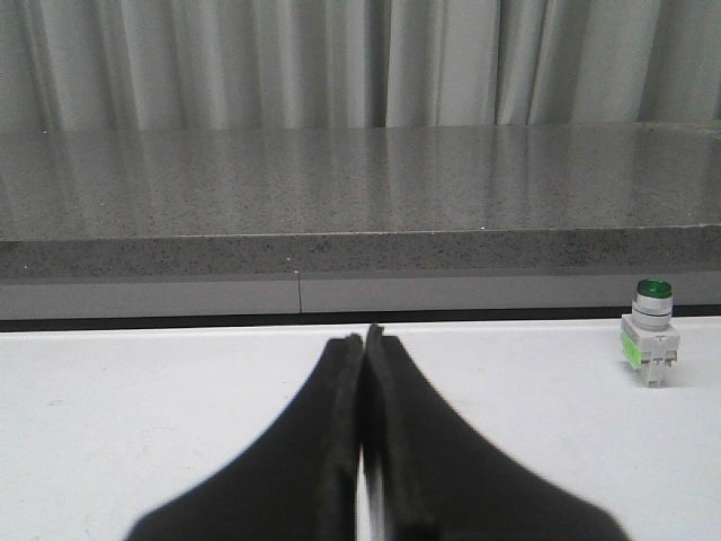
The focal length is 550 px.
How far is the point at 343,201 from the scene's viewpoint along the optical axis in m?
0.611

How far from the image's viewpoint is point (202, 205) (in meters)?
0.608

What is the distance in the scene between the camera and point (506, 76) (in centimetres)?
109.4

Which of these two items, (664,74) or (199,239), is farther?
(664,74)

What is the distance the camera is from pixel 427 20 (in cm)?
107.4

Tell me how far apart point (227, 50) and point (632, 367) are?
0.924 m

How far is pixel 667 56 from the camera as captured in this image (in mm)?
1160

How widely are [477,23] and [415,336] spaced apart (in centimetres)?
74.5

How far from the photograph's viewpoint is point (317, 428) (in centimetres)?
8.1

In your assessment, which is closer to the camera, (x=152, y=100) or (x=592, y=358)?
(x=592, y=358)

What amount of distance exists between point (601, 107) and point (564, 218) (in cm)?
75.2

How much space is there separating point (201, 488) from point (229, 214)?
0.526 meters

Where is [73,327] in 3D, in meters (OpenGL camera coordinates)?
(-0.284, -0.081, -0.550)

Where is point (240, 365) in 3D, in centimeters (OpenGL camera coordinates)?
(-10.5, -10.5, -48.1)

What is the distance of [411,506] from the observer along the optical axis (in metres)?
0.061

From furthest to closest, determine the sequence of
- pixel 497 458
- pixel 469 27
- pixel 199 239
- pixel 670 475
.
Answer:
pixel 469 27 → pixel 199 239 → pixel 670 475 → pixel 497 458

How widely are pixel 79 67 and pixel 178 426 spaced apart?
94.4cm

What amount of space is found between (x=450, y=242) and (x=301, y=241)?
138mm

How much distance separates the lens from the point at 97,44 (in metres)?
1.105

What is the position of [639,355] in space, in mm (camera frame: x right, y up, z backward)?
(214, -85, -430)

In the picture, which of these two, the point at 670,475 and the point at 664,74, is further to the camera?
the point at 664,74

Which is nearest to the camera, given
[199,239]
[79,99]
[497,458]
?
[497,458]

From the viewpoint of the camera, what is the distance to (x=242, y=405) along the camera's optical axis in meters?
0.429
